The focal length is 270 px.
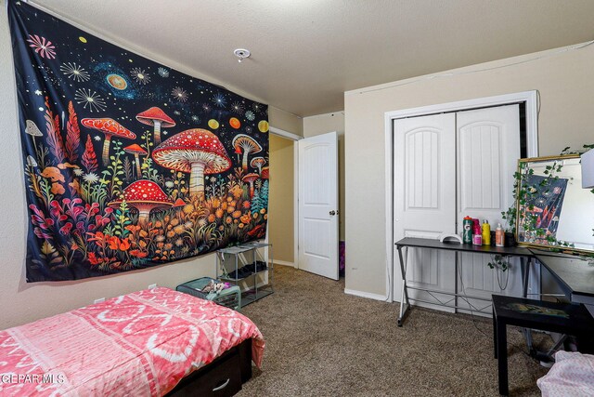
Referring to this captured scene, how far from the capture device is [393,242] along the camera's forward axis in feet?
10.4

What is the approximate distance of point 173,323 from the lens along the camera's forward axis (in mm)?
1641

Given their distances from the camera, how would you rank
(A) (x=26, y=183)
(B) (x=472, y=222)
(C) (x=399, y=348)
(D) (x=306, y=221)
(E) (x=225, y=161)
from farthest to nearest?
(D) (x=306, y=221) > (E) (x=225, y=161) > (B) (x=472, y=222) > (C) (x=399, y=348) > (A) (x=26, y=183)

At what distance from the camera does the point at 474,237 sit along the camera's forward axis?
2553 mm

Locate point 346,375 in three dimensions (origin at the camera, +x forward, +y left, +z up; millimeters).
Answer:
(1860, -341, -1211)

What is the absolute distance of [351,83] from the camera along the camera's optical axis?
3.16 meters

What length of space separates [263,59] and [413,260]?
266 cm

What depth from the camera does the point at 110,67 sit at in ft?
7.06

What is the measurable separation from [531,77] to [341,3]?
79.2 inches

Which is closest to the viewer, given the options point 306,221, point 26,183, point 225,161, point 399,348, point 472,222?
point 26,183

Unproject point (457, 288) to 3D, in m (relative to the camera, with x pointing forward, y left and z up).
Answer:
(2.87, -1.70, -0.95)

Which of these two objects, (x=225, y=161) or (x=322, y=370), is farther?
(x=225, y=161)

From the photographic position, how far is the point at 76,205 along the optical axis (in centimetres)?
193

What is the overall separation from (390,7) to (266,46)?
1024 millimetres

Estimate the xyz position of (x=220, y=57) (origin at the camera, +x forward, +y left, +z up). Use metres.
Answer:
(2.54, 0.72, 1.32)

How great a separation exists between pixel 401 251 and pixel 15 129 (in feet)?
10.6

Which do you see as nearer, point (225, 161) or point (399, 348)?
point (399, 348)

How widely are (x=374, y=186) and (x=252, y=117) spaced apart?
176cm

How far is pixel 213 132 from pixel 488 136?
9.31 ft

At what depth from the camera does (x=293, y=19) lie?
199 centimetres

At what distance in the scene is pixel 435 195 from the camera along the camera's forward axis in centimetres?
296

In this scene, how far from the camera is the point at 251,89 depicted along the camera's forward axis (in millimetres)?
3309

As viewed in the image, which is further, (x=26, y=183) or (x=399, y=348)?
(x=399, y=348)
